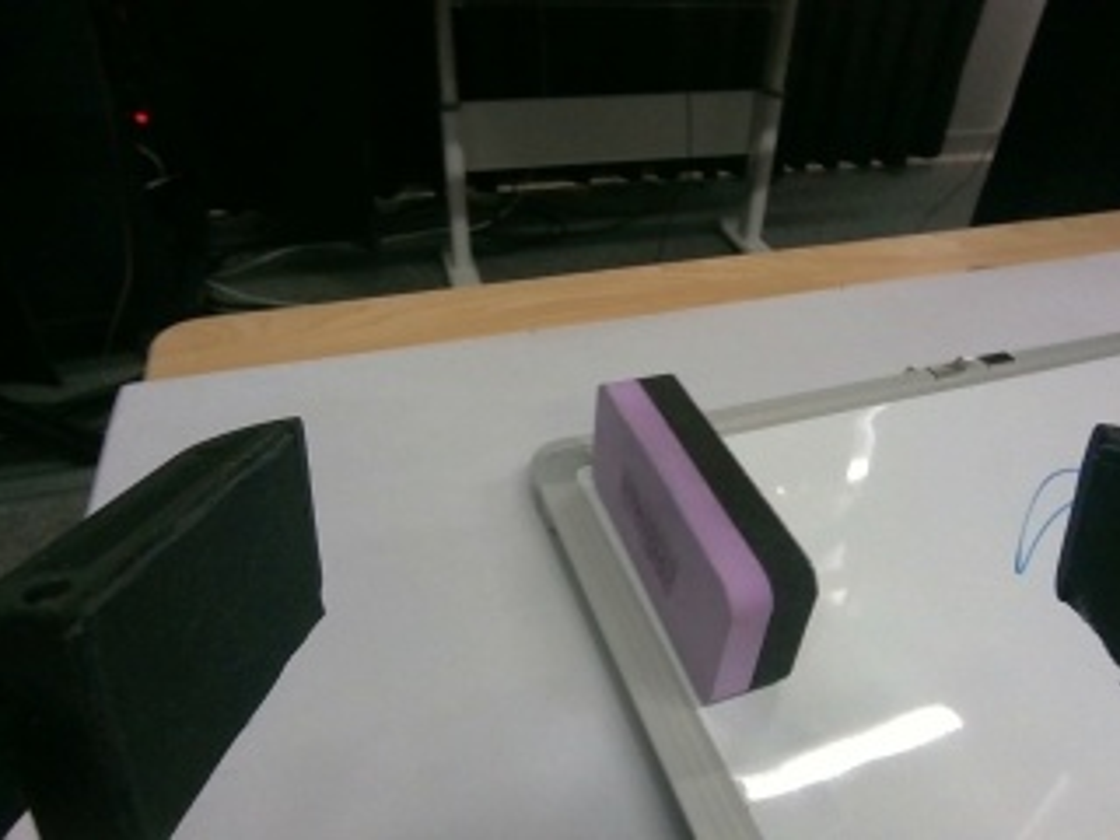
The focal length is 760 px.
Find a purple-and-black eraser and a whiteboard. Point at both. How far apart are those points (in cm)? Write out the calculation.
Purple-and-black eraser: at (715, 554), depth ~ 20.6 cm
Whiteboard: at (953, 726), depth ~ 22.5 cm
Offset in the image plane ~ 9.2 cm
Depth offset = 22.5 - 20.6 = 1.9 cm
Straight-line distance = sqrt(offset in the image plane**2 + depth offset**2) = sqrt(9.2**2 + 1.9**2) = 9.4 cm
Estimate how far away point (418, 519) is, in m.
0.293
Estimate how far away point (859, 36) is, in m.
2.166
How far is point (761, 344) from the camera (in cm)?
40.6
